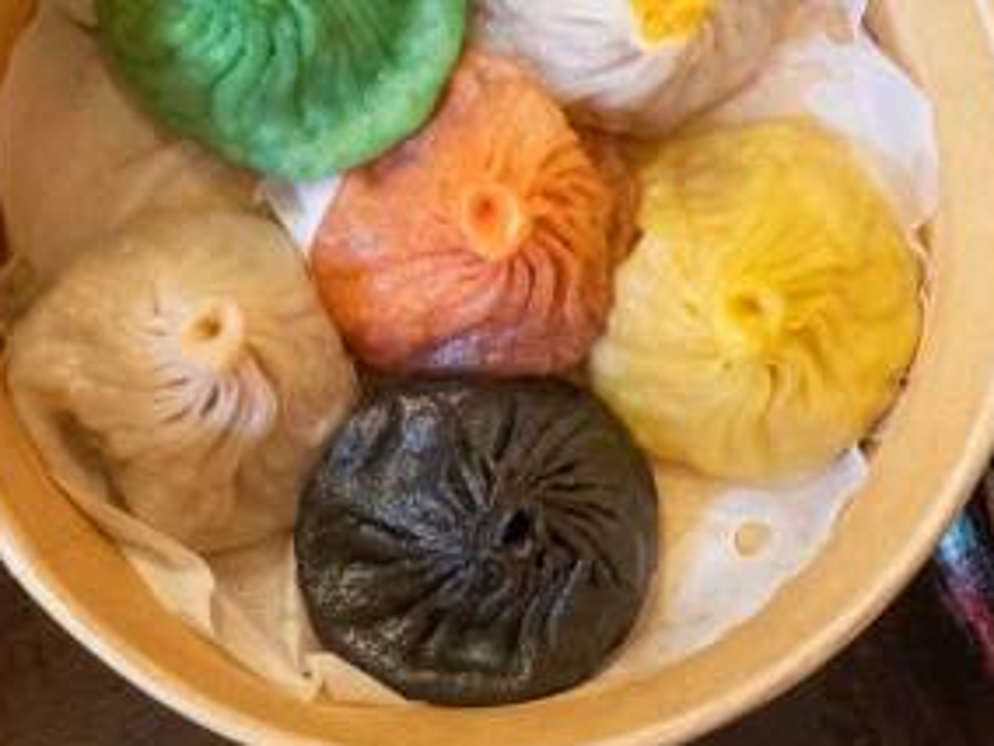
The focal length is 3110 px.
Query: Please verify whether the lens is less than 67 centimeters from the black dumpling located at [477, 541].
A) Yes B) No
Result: A
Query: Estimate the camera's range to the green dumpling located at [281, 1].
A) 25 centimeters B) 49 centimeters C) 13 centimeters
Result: B
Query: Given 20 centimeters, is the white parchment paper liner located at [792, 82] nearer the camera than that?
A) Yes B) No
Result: B
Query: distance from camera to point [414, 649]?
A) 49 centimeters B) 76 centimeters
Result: A
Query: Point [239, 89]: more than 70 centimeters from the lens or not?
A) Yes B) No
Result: B
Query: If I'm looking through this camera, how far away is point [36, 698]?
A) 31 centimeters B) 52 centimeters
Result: B
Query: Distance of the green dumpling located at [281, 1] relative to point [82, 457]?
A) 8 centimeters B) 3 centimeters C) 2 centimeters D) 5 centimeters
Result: A
